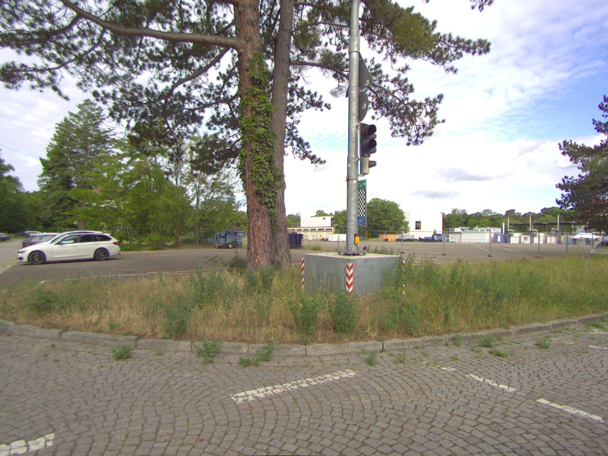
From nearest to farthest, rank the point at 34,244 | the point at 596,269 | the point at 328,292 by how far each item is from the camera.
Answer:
the point at 328,292
the point at 596,269
the point at 34,244

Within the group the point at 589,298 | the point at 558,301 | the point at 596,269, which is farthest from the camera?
the point at 596,269

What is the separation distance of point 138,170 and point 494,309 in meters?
26.6

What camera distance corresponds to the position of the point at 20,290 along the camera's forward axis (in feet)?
23.5

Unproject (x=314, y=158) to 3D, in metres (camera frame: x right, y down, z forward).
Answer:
(0.42, -3.00, 16.94)

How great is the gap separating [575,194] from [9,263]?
139 feet

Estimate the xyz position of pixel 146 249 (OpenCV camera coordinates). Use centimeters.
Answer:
(-1116, 145, 2581)

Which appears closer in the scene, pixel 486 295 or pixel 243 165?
pixel 486 295

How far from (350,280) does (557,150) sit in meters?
41.4

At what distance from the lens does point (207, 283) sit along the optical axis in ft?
20.3

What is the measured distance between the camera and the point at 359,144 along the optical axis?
7.20m

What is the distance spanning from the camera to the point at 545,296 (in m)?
7.81

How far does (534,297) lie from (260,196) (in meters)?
6.28

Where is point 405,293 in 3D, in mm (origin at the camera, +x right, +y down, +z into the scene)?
(1751, 1107, 6620)

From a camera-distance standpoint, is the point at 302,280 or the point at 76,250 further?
the point at 76,250

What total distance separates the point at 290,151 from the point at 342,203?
9765mm

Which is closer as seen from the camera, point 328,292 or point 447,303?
point 328,292

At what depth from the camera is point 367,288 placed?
6684mm

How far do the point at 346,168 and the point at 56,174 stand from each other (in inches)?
3468

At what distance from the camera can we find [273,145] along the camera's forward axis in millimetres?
11245

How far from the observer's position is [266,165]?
31.5 feet

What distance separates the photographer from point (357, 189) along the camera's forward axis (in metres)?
7.31

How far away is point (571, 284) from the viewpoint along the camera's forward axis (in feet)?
31.4
